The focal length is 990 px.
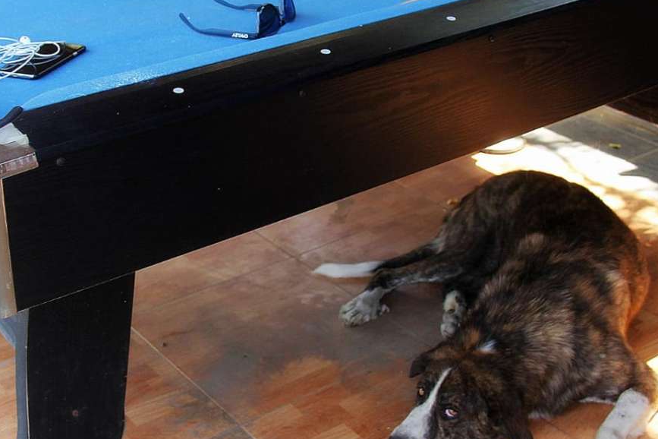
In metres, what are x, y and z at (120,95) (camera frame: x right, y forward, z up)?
(-0.32, 1.50, 0.19)

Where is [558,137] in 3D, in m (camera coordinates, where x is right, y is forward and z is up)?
(0.85, 3.74, 0.31)

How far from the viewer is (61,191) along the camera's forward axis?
4.66ft

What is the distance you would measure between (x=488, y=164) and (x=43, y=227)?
90.0 inches

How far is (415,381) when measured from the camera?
242 cm

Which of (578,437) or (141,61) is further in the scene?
(578,437)

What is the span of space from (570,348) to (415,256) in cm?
64

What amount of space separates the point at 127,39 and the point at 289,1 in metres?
0.33

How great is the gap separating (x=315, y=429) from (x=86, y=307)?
2.54 ft

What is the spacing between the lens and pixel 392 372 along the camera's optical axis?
2452 millimetres

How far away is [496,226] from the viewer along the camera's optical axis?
2647 millimetres

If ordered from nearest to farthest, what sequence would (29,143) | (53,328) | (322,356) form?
(29,143)
(53,328)
(322,356)

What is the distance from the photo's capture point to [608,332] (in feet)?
7.55

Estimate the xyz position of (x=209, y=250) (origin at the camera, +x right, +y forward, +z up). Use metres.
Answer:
(-0.36, 2.96, -0.09)

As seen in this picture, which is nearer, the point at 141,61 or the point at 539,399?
the point at 141,61

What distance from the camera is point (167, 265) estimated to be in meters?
2.87

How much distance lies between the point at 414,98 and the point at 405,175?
0.50ft

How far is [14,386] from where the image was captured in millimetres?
2343

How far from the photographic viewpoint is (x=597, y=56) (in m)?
2.08

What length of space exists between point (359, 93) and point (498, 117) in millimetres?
387

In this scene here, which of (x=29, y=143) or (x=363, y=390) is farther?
(x=363, y=390)

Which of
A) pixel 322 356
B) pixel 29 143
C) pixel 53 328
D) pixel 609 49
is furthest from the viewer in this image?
pixel 322 356

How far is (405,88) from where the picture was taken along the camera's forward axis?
1.78 meters
